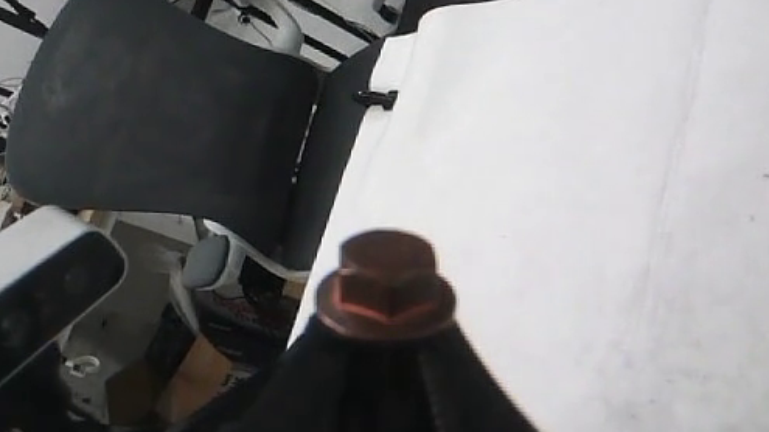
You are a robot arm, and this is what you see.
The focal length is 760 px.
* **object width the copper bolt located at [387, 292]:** 1.8 cm
